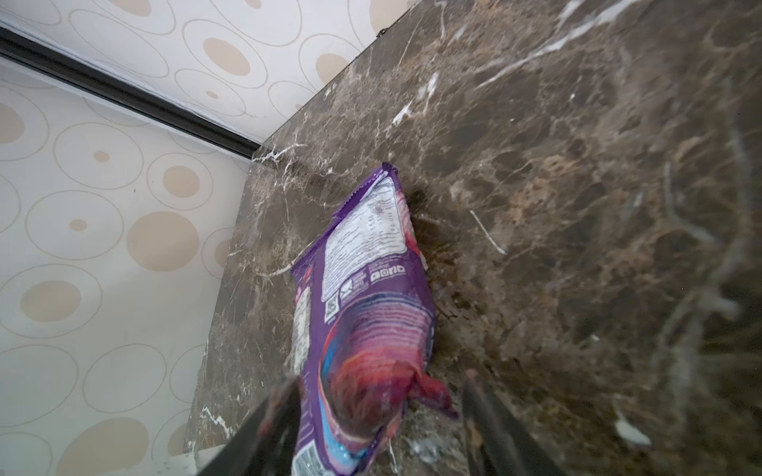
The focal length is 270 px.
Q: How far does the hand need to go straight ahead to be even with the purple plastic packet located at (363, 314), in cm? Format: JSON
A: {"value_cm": 2.5}
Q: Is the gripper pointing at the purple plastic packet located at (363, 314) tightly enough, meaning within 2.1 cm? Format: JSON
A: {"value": true}
